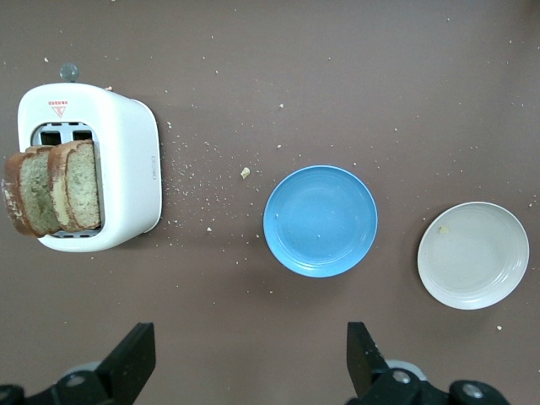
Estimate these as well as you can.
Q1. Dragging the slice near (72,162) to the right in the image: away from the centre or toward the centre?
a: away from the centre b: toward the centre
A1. b

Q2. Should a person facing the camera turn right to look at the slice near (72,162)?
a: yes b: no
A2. a

